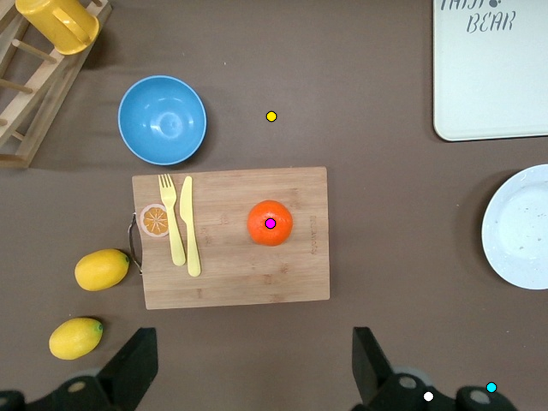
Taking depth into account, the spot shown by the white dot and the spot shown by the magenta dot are 0.422m apart.
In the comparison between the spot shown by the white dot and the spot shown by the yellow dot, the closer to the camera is the spot shown by the white dot.
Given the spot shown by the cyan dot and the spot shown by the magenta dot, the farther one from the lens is the spot shown by the cyan dot.
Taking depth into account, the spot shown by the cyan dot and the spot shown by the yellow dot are 0.667m apart.
